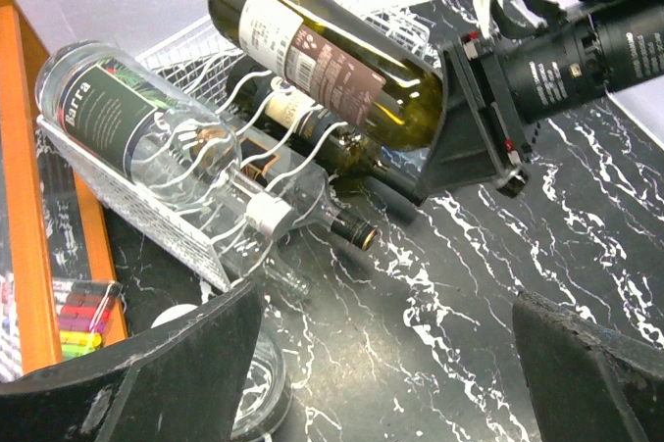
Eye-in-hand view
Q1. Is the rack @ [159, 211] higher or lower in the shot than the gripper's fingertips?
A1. higher

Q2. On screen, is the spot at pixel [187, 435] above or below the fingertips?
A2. below

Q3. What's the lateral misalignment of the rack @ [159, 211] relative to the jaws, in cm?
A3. 19.2 cm to the left

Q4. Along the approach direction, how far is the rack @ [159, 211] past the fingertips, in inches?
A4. 6.4 in

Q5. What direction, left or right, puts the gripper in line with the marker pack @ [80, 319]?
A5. left

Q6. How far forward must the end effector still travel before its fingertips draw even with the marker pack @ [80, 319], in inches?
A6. 4.6 in

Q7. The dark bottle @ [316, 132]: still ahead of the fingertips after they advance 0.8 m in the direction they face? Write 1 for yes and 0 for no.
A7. 0

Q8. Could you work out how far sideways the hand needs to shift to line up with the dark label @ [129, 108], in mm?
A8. 203 mm to the left

